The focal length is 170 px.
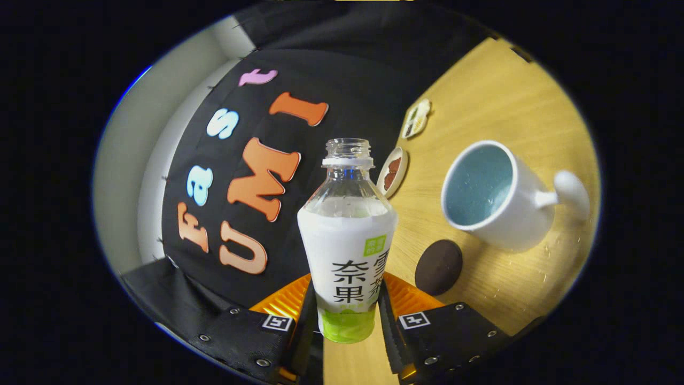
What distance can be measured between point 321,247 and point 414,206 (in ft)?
1.031

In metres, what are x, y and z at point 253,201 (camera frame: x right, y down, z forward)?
(-0.416, 0.010, 0.699)

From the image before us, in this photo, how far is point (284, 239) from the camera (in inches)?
28.23

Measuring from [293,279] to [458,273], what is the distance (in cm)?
77.2

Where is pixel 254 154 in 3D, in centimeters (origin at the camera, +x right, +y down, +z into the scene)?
(-42.0, -23.5, 69.7)

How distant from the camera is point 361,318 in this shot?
107mm

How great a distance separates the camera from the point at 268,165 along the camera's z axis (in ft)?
2.294

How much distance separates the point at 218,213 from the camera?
0.704 meters

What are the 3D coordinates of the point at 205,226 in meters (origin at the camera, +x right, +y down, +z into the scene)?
(-0.763, 0.171, 0.705)

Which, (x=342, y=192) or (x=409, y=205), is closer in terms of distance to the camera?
(x=342, y=192)

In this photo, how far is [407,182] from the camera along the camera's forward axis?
456mm

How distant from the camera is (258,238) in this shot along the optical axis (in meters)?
0.711

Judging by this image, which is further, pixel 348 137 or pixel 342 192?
pixel 348 137

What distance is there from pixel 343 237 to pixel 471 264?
161mm

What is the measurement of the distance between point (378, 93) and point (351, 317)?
97.0 cm

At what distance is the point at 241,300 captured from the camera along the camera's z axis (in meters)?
0.710

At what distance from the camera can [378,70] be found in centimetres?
72.6

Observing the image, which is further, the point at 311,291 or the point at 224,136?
the point at 224,136

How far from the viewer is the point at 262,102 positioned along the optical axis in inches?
27.79

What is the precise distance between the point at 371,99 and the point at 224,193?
0.891 metres

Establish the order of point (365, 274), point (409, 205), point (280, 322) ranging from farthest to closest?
point (409, 205) → point (365, 274) → point (280, 322)

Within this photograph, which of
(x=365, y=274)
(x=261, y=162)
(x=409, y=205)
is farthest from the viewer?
(x=261, y=162)

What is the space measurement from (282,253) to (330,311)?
0.700 meters
